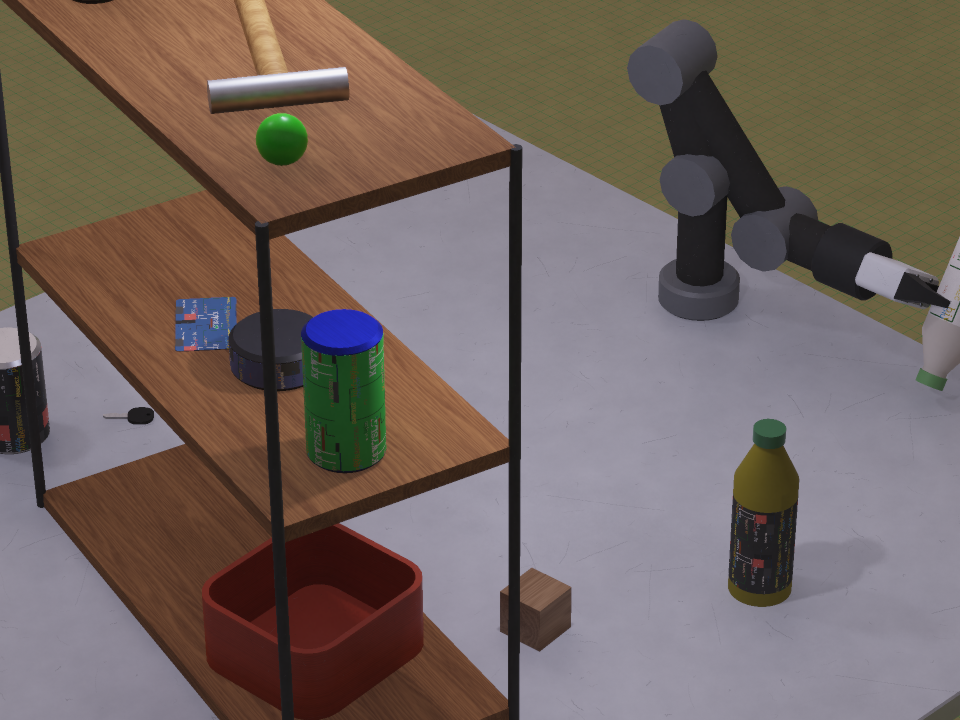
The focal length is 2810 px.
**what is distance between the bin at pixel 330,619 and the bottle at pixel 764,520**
0.41 meters.

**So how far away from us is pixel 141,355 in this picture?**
2.45 meters.

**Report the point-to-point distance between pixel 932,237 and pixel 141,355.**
2.26 meters.

